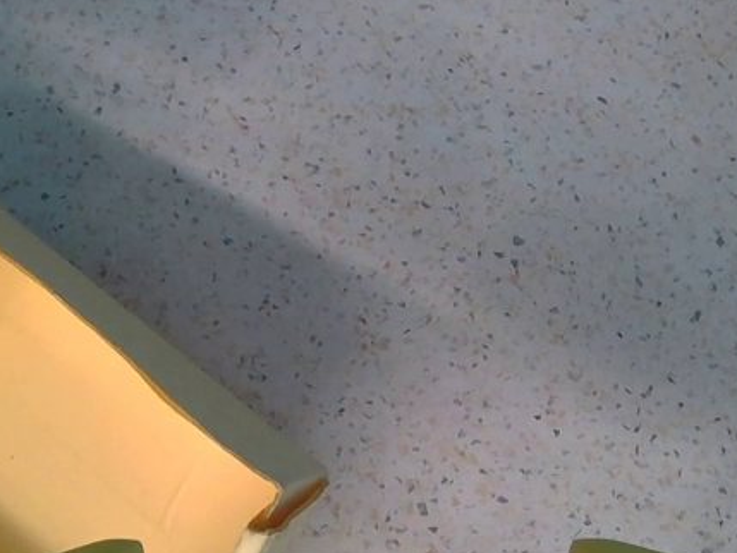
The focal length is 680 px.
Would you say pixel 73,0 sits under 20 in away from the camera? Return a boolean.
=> true
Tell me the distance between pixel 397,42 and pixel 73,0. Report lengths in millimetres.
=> approximately 136 mm
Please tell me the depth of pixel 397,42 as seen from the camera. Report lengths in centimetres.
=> approximately 28.1 cm
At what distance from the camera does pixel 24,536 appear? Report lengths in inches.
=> approximately 8.5 in
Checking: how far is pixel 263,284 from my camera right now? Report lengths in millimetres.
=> approximately 253 mm
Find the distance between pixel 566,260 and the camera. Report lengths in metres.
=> approximately 0.259 m
